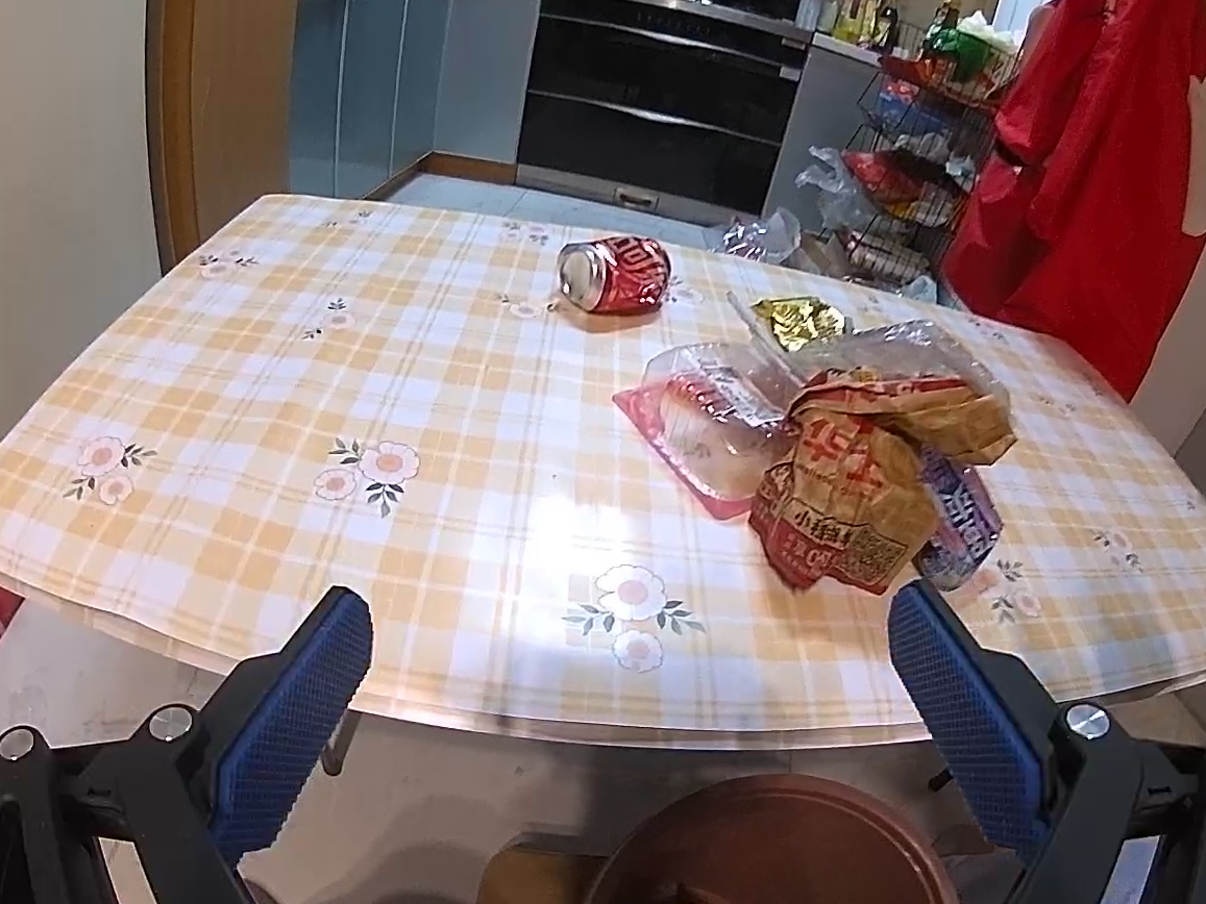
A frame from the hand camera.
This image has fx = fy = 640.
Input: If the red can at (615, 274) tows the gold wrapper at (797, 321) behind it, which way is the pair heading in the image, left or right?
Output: left
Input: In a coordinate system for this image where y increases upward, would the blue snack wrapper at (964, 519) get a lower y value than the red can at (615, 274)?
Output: yes
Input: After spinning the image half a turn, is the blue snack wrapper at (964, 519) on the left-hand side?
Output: yes
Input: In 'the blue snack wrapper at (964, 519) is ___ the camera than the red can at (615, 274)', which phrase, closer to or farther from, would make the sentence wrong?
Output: farther from
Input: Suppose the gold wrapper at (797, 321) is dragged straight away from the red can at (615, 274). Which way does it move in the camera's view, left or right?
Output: right
